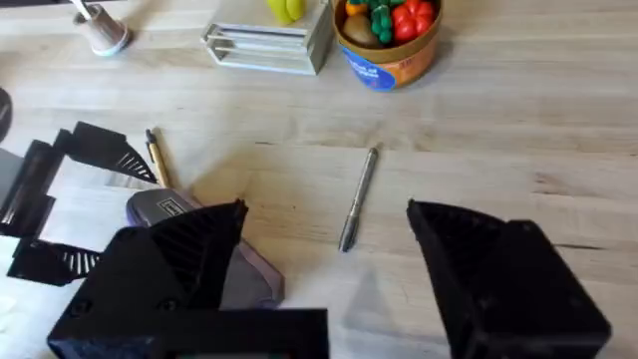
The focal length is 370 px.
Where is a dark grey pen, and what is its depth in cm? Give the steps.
Pixel: (349, 233)
Edges: (344, 251), (373, 147)
Apparent size = √((373 − 344)² + (251 − 147)²) = 108 px
Physical size ≈ 14.1 cm
Depth = focal length × physical size ÷ apparent size = 370 × 14.1 ÷ 108 = 48.3 cm
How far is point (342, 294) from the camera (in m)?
0.428
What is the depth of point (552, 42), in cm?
49.3
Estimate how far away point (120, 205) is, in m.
0.555
